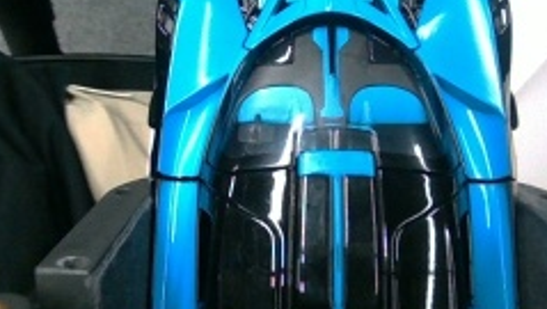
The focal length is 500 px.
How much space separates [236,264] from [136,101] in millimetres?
356

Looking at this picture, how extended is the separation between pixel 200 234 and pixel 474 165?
43mm

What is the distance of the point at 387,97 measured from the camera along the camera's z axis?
0.078 m

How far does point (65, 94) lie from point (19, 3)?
0.145 meters

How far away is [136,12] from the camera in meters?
1.090

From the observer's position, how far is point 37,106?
0.378m

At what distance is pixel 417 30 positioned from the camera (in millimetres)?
81

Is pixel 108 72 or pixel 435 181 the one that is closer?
pixel 435 181

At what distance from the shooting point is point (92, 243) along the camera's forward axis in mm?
66

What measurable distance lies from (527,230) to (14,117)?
0.365 m

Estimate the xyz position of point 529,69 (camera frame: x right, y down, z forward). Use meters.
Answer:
(0.164, -0.054, 0.317)

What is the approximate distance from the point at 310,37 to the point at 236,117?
0.018m

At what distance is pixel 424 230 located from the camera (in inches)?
2.77

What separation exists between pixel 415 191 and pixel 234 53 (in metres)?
0.036

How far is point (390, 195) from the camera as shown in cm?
7.1

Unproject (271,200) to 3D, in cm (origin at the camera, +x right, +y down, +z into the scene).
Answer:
(0.0, 0.7, 7.2)

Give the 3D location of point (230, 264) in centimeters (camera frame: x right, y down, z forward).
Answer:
(-0.6, 1.6, 7.2)

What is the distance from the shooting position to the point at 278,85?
0.261ft

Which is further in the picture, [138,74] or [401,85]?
[138,74]

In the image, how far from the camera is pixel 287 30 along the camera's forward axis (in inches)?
3.22
